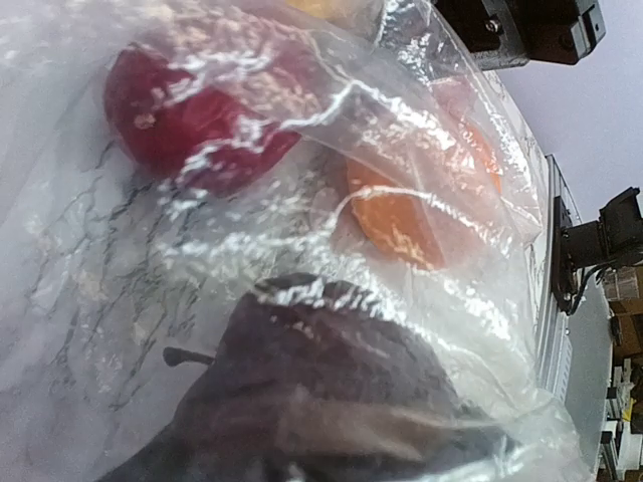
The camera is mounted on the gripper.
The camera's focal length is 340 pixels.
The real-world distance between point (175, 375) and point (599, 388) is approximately 740mm.
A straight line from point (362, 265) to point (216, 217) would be 74mm long.
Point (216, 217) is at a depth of 134mm.
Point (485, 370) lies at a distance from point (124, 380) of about 230mm.
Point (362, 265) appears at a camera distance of 168mm.
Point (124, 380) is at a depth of 99mm.
